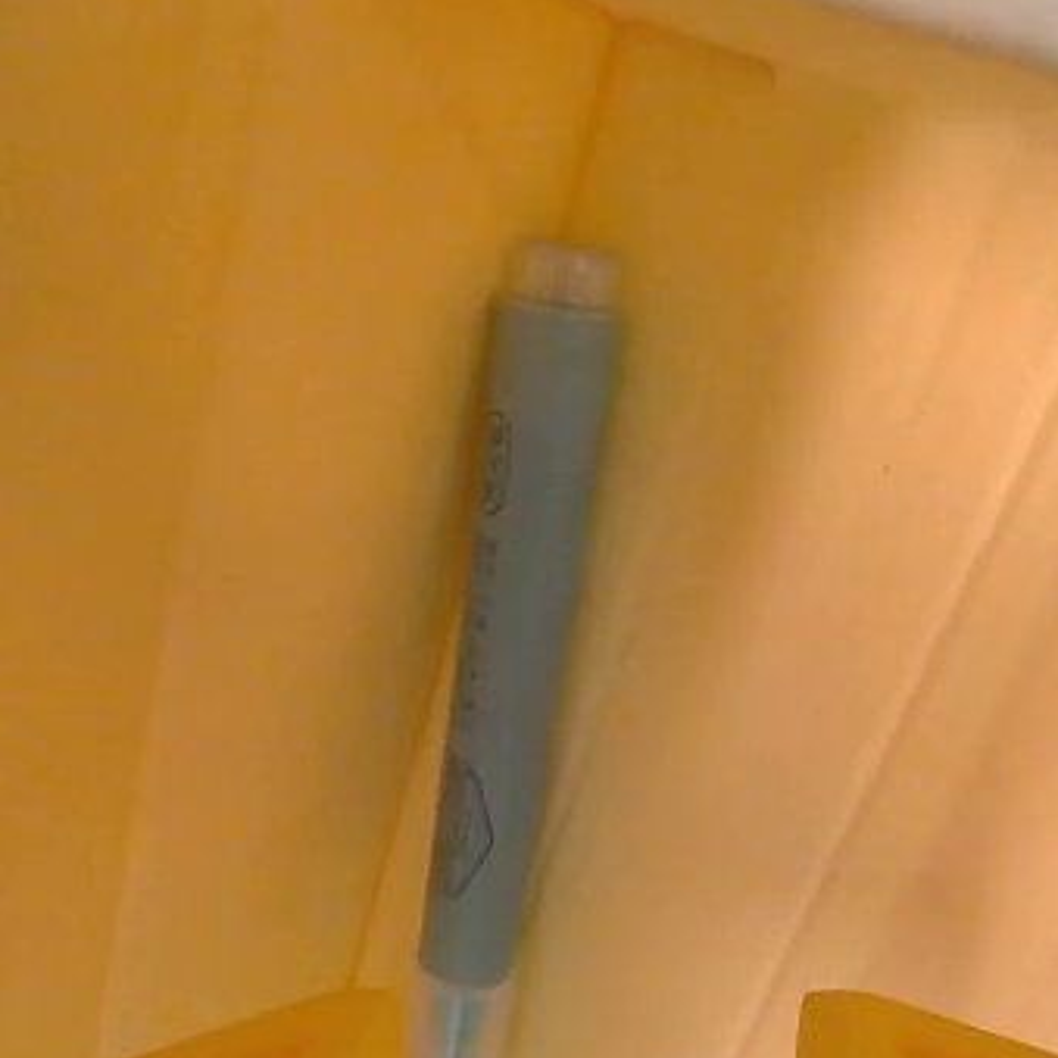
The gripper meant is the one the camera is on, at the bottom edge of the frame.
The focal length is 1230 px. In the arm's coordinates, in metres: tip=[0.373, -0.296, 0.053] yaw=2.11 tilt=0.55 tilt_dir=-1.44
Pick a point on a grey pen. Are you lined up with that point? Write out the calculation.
Grey pen: at (510, 688)
Where the gripper would land: (784, 850)
Error right in the image ≈ -0.026 m
Error up in the image ≈ 0.018 m
Image right, in the arm's axes = (cos(yaw), sin(yaw)) = (cos(2.11), sin(2.11)) = (-0.513, 0.858)
Image up, in the arm's axes = (-sin(yaw), cos(yaw)) = (-0.858, -0.513)
Move = error right * image right + error up * image up = -0.026 * (-0.513, 0.858) + 0.018 * (-0.858, -0.513) = (-0.002, -0.032) m
Target = tip + move = (0.373, -0.296) + (-0.002, -0.032) = (0.371, -0.328) m
Length of the move = sqrt((-0.002)^2 + (-0.032)^2) = 0.032 m
Lined up (within 0.02 m)? 0.032 >= 0.02, so no
